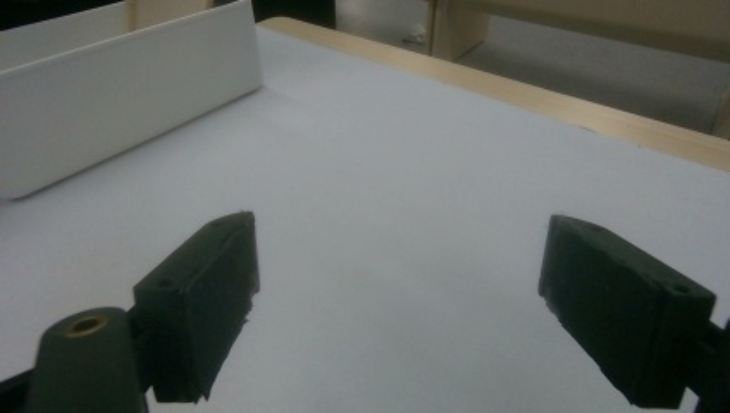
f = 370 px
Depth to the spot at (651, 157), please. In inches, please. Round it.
Estimated at 12in.

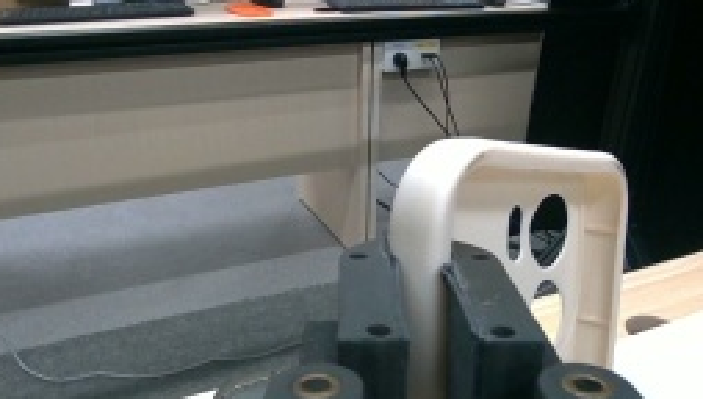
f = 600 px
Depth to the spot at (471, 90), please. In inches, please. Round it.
Estimated at 70in.

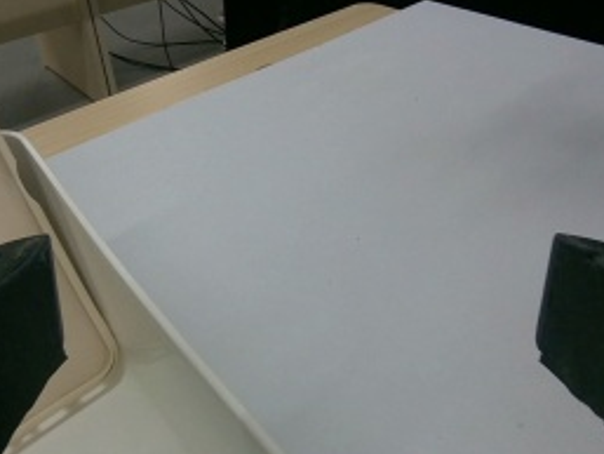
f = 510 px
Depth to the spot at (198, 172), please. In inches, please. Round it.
Estimated at 15in.

